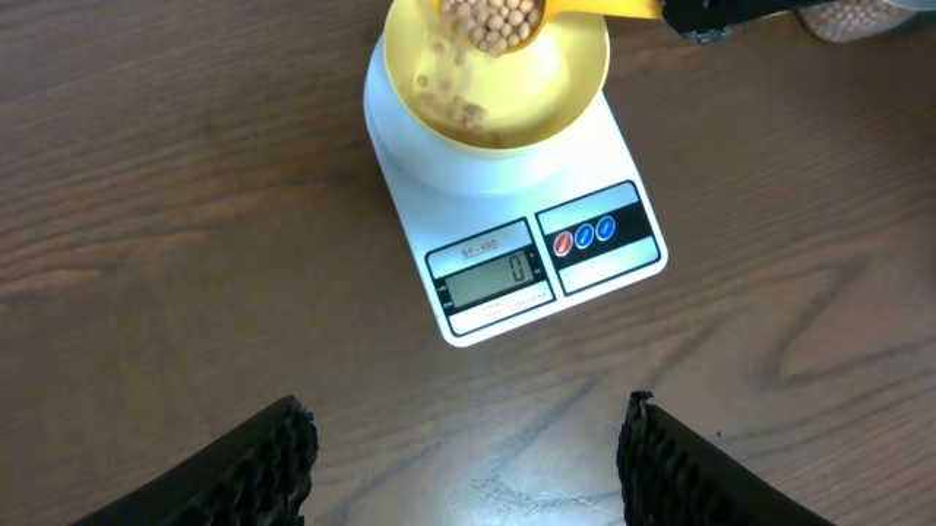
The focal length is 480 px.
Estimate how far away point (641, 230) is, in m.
0.299
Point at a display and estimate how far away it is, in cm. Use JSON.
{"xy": [495, 276], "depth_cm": 29.3}
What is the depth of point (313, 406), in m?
0.295
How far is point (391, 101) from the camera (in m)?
0.264
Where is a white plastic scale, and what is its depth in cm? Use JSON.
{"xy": [531, 227], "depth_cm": 29.5}
